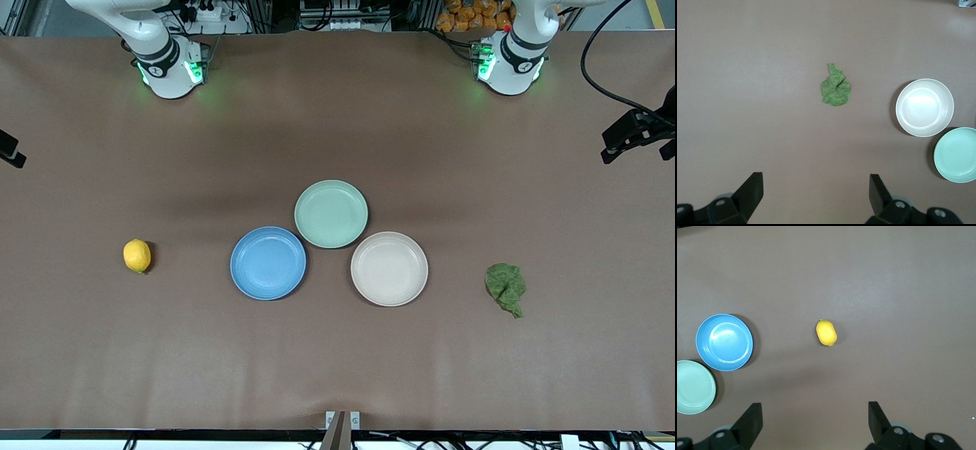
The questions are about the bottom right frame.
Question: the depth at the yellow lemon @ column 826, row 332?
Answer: The range from the camera to the yellow lemon @ column 826, row 332 is 560 mm.

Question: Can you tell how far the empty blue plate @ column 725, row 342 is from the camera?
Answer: Measured from the camera, the empty blue plate @ column 725, row 342 is 625 mm away.

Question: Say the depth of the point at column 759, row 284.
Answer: Looking through the camera, the point at column 759, row 284 is about 611 mm away.

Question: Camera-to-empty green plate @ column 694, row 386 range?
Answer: The distance from the camera to the empty green plate @ column 694, row 386 is 649 mm.

